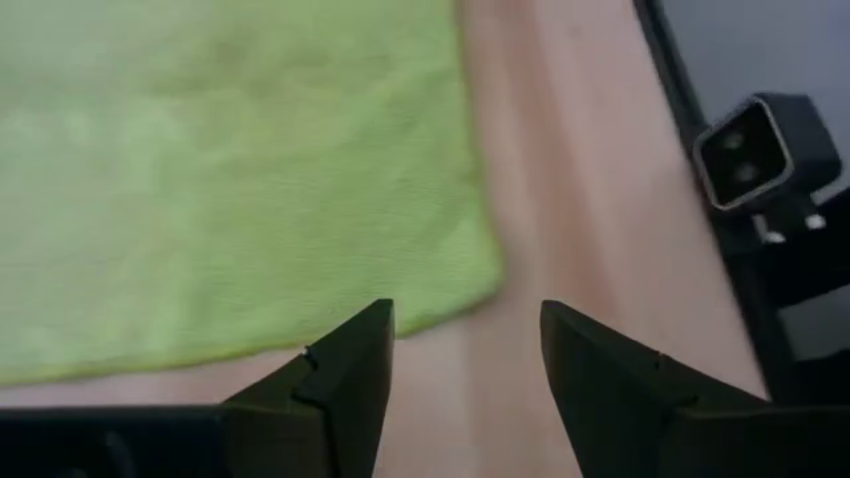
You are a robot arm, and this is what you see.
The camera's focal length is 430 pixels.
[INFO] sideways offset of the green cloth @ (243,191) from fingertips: Left 10.0 cm
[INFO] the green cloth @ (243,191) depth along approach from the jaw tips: 10.7 cm
